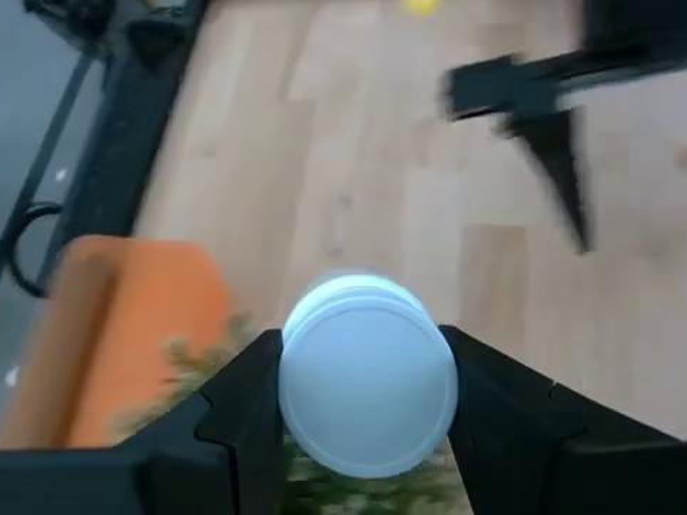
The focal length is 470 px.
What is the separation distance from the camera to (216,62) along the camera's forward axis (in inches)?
19.57

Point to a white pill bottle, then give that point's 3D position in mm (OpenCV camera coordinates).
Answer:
[368, 375], at (5, 23, 92)

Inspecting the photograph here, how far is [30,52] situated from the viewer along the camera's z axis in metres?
1.851

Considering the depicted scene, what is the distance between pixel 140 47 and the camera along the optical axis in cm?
50.7

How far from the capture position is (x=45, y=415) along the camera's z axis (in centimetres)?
34.0

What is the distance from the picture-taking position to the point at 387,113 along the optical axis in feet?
1.427

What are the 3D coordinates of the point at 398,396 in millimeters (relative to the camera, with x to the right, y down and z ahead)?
(11, 27, 92)

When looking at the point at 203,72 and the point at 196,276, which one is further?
the point at 203,72

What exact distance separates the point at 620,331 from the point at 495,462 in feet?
1.005

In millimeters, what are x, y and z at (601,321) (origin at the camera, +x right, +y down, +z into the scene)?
(181, 45, 337)

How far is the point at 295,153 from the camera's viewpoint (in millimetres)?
434

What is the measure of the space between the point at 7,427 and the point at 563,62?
1.328 ft

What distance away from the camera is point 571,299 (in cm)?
34.6

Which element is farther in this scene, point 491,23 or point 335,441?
point 491,23

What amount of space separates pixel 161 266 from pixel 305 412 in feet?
1.155

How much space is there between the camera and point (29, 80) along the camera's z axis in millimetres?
1782

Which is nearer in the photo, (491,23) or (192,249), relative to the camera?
(192,249)

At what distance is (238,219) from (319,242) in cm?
8.1
